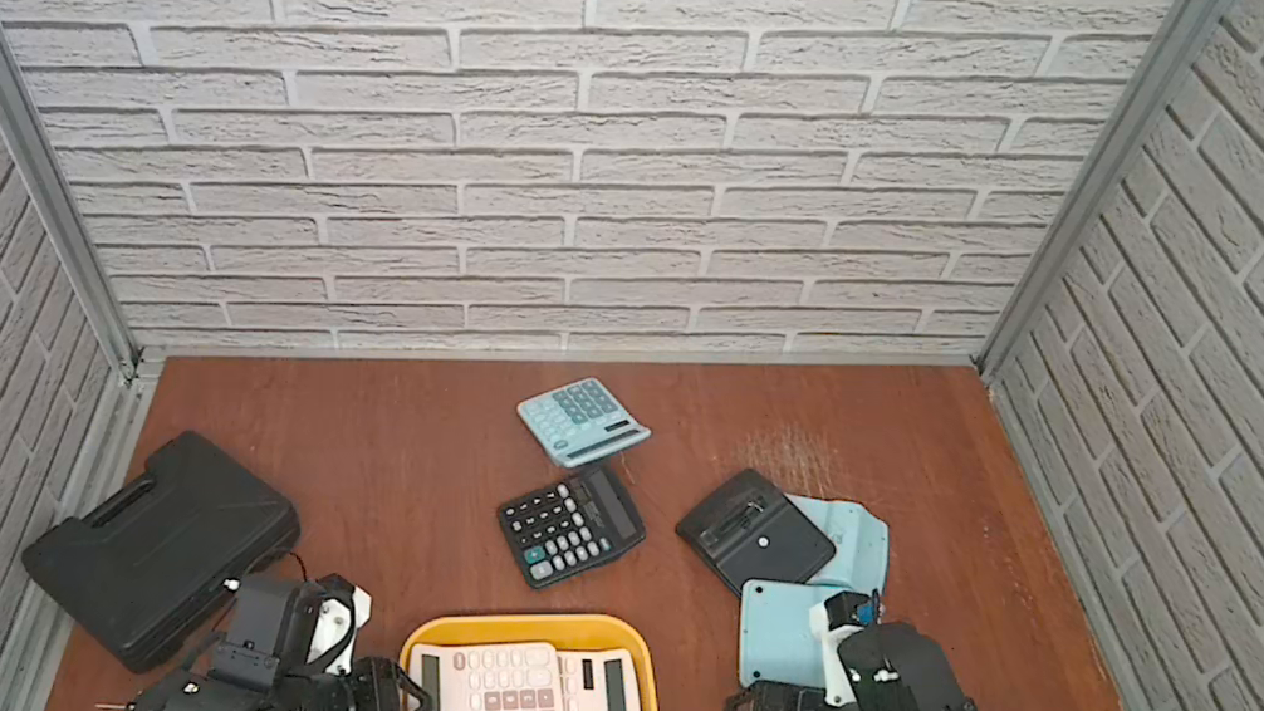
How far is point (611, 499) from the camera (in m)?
1.049
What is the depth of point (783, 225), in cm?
110.9
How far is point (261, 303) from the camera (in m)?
1.208
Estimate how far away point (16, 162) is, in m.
1.004
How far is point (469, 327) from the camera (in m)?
1.239
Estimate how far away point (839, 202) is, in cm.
108.8
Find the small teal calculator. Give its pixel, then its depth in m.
(581, 421), 1.137 m
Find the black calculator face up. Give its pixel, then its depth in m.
(568, 525), 1.036 m
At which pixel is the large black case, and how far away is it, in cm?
(126, 560), 96.5 cm
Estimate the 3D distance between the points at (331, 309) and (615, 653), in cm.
60.3
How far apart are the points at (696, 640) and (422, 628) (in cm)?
29.4
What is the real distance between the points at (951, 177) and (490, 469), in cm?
64.0
